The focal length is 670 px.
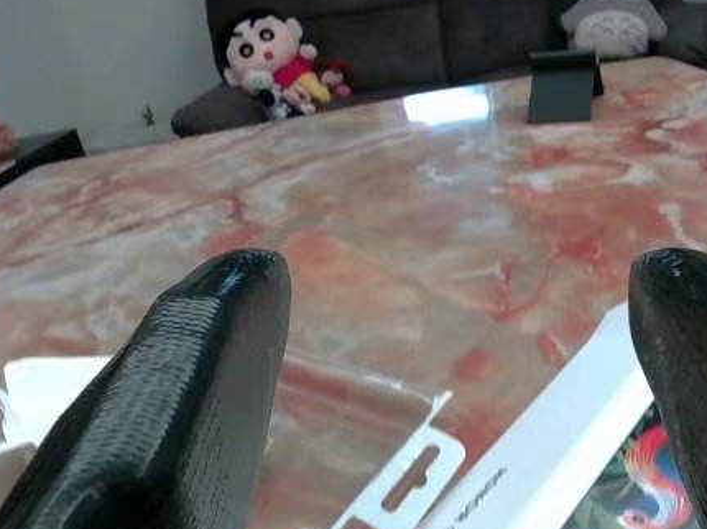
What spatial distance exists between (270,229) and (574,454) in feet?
1.239

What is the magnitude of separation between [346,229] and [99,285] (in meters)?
0.191

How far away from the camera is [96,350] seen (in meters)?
0.429

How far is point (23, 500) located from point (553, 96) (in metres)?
0.691

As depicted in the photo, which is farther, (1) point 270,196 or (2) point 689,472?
(1) point 270,196

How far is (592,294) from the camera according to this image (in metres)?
0.364

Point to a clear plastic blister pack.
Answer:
[349,431]

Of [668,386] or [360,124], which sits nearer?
[668,386]

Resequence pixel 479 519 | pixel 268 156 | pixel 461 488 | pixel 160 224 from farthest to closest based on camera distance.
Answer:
pixel 268 156
pixel 160 224
pixel 461 488
pixel 479 519

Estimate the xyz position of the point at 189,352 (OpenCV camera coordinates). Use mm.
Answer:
(-16, 9, 69)

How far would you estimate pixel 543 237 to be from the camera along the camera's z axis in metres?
0.438

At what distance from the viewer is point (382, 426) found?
0.301 meters

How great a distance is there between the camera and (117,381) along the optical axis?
67 millimetres

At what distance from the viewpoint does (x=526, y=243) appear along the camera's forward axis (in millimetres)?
436

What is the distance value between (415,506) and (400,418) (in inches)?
2.45

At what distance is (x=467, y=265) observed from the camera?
1.400ft

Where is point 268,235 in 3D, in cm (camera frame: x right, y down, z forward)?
(-6.7, -2.4, 54.3)

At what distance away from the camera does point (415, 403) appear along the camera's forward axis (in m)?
0.309
